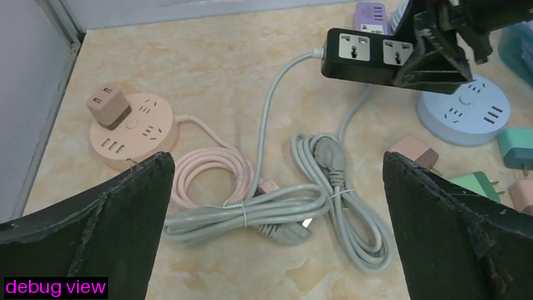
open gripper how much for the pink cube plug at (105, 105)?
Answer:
4.6 centimeters
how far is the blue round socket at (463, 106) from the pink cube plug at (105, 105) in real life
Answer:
45.0 centimeters
